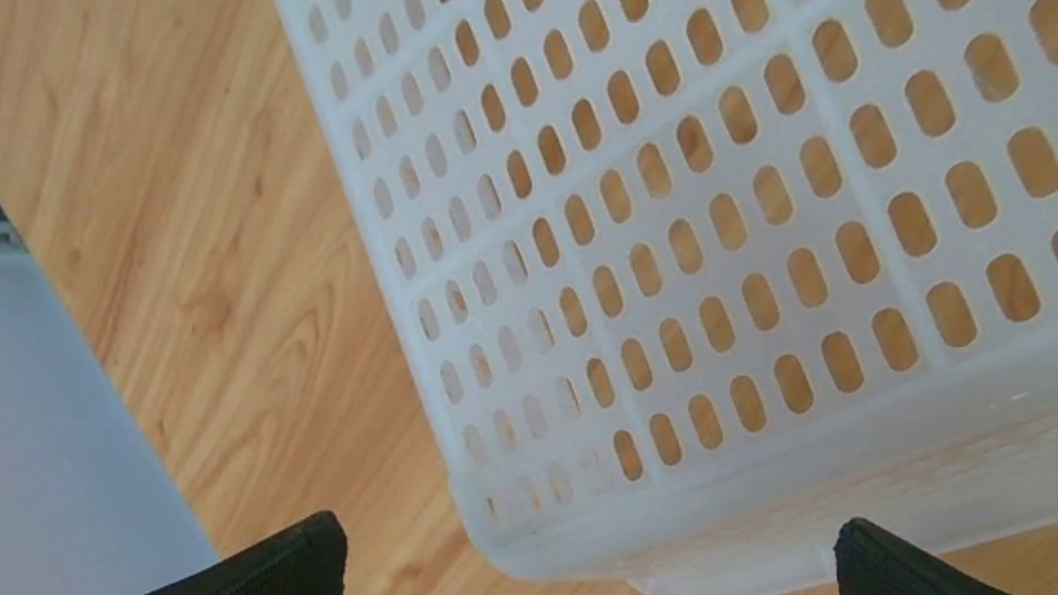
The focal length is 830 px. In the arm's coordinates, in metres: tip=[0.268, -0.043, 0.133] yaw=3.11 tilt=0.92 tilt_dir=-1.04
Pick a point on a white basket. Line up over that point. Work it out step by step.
White basket: at (889, 239)
Going straight down, the gripper lands at: (646, 506)
Error right in the image ≈ 0.045 m
Error up in the image ≈ 0.050 m
Image right, in the arm's axes = (cos(yaw), sin(yaw)) = (cos(3.11), sin(3.11)) = (-1.000, 0.032)
Image up, in the arm's axes = (-sin(yaw), cos(yaw)) = (-0.032, -1.000)
Move = error right × image right + error up × image up = 0.045 × (-1.000, 0.032) + 0.050 × (-0.032, -1.000) = (-0.047, -0.049) m
Target = tip + move = (0.268, -0.043) + (-0.047, -0.049) = (0.221, -0.092) m
Length of the move = √((-0.047)² + (-0.049)²) = 0.068 m
Lined up before the move (within 0.02 m)? 0.068 ≥ 0.02, so no
